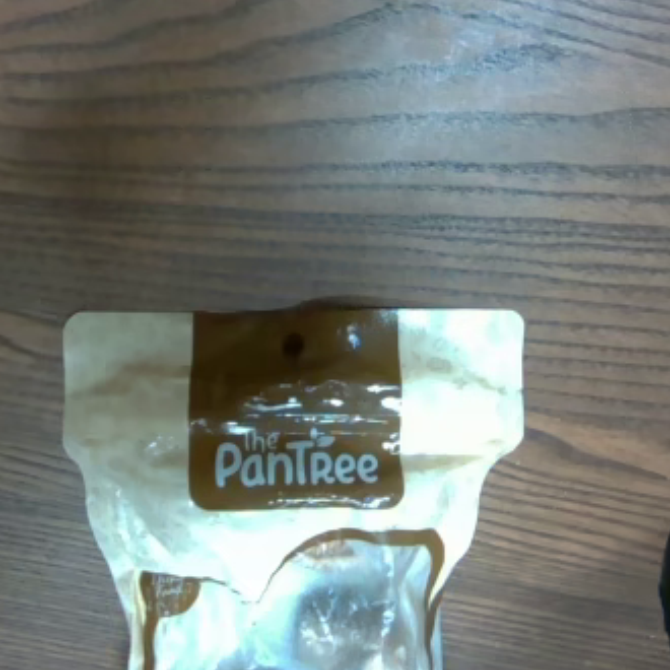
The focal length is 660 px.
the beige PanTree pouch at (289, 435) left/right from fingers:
Left: 0.4 cm
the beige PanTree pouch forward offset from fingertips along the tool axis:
10.5 cm
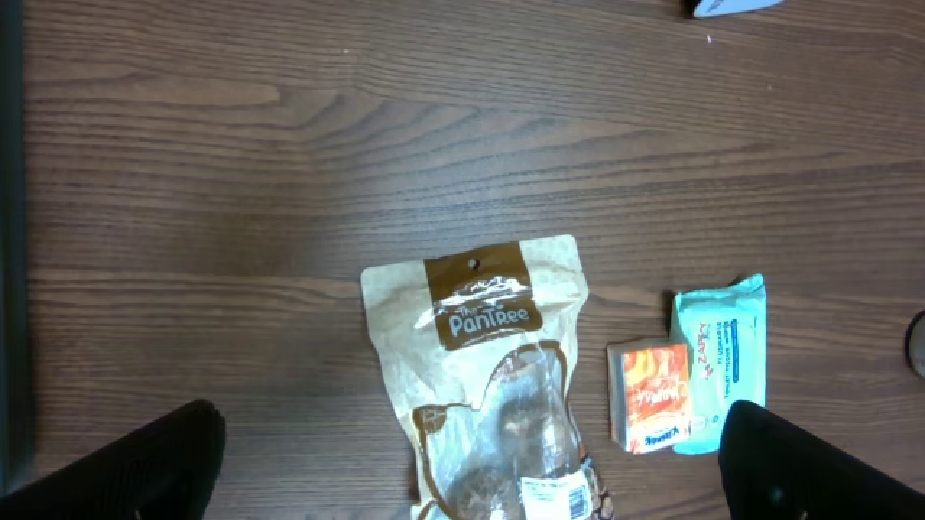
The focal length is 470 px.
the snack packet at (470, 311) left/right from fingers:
Right: 0.5 cm
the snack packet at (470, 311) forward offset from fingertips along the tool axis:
19.1 cm
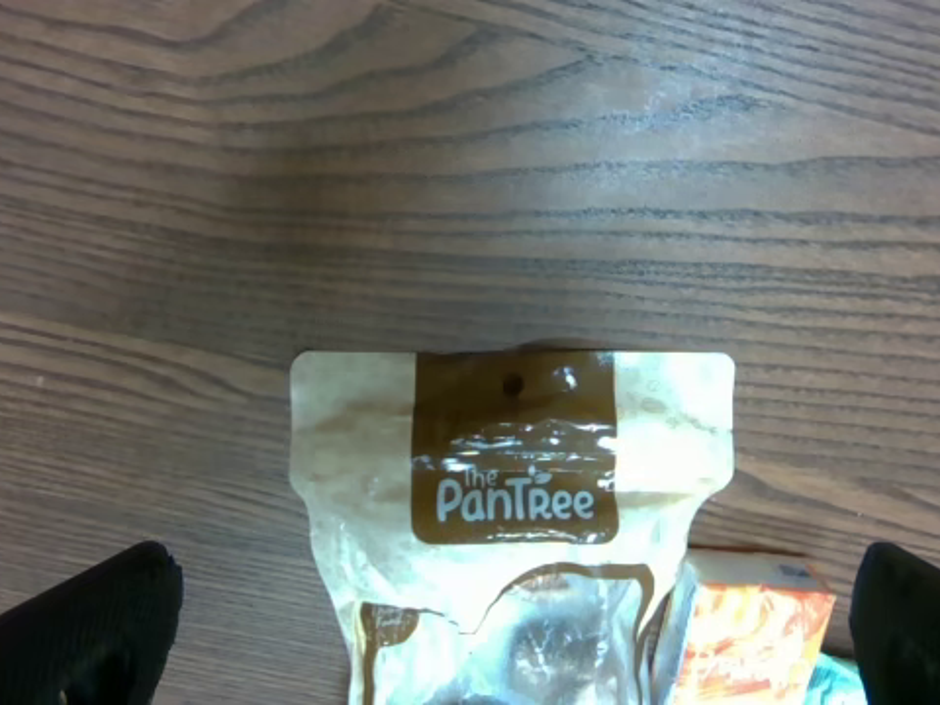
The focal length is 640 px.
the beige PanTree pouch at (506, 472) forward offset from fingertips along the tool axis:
10.3 cm
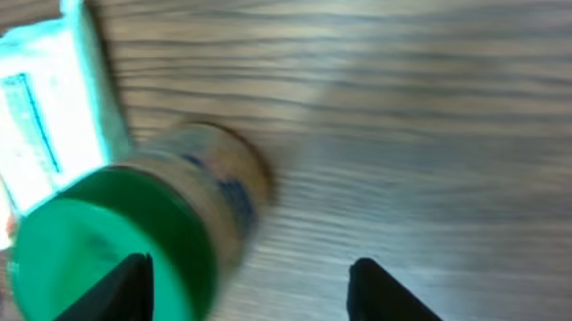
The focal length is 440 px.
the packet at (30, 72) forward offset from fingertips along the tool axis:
11.3 cm
